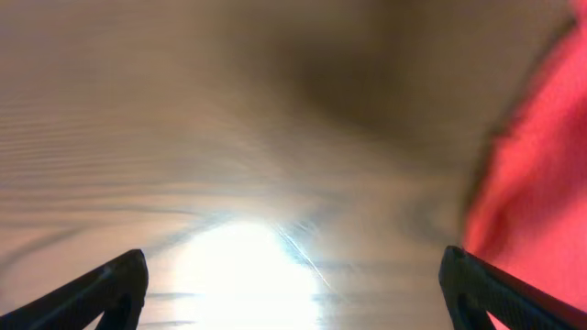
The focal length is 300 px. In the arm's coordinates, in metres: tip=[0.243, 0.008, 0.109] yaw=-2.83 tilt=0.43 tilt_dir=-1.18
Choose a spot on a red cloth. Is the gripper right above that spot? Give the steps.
Red cloth: at (526, 224)
Where the gripper would land: (297, 212)
Gap right in the image ≈ 0.162 m
Gap up in the image ≈ -0.006 m
Image right, in the arm's axes = (cos(yaw), sin(yaw)) = (cos(-2.83), sin(-2.83)) = (-0.952, -0.307)
Image up, in the arm's axes = (-sin(yaw), cos(yaw)) = (0.307, -0.952)
Move = gap right · image right + gap up · image up = 0.162 · (-0.952, -0.307) + (-0.006) · (0.307, -0.952) = (-0.156, -0.044) m
New position = tip + move = (0.243, 0.008) + (-0.156, -0.044) = (0.087, -0.036) m
Distance to move = √((-0.156)² + (-0.044)²) = 0.162 m
Lined up (within 0.02 m)? 0.162 ≥ 0.02, so no
